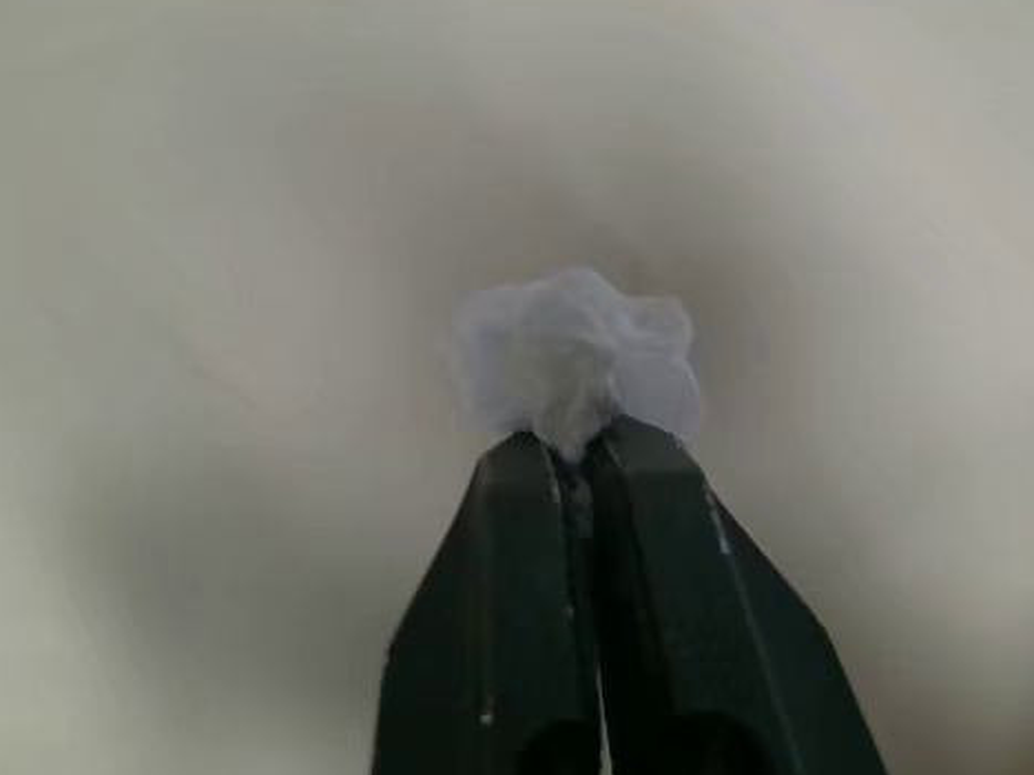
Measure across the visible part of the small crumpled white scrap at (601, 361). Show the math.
True size ≈ 2.6 cm
Edge pixels: (459, 378), (690, 351)
Size in pixels = sqrt((690 - 459)^2 + (378 - 351)^2) = 233 px
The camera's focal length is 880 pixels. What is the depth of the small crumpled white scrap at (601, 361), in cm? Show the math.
Depth = focal length * true size / size in pixels = 880 * 2.6 / 233 = 9.8 cm
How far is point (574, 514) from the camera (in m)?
0.081
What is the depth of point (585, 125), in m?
0.127
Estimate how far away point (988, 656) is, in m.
0.120
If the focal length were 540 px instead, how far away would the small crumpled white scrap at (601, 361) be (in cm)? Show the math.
Depth = focal length * true size / size in pixels = 540 * 2.6 / 233 = 6.0 cm
